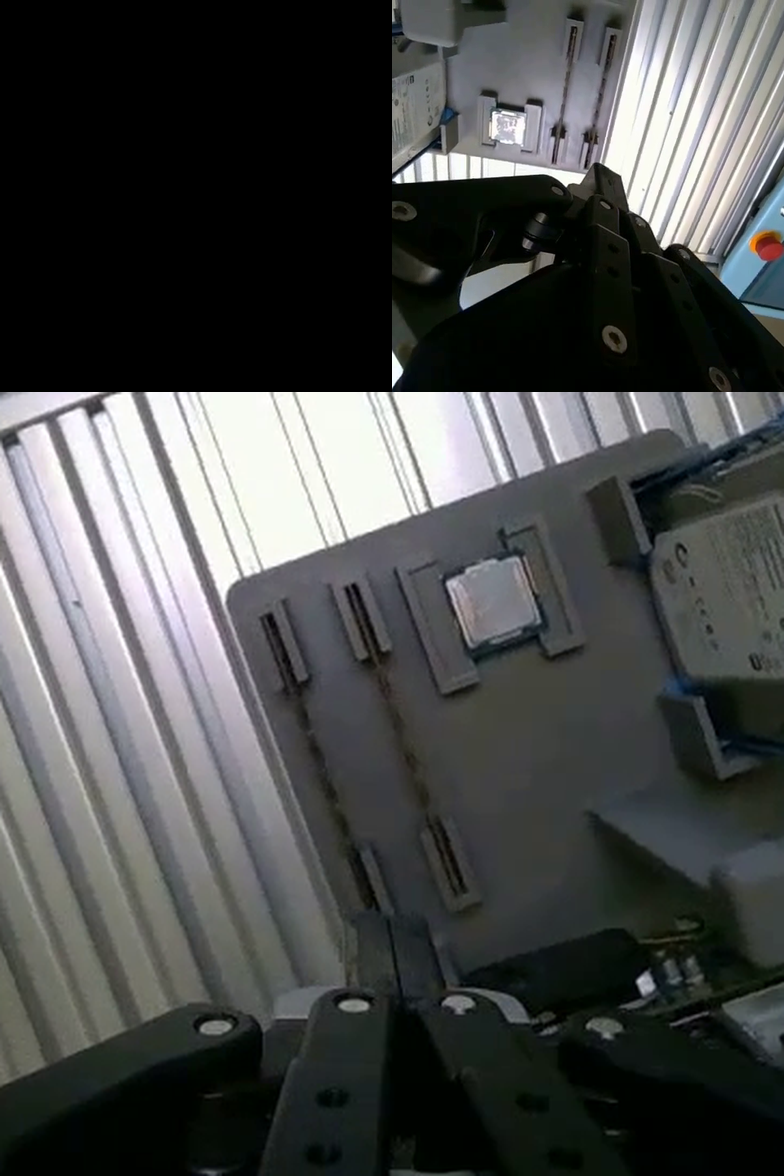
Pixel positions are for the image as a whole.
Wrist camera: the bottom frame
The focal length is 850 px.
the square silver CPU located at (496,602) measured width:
3.2 cm
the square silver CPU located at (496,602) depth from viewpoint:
35.1 cm
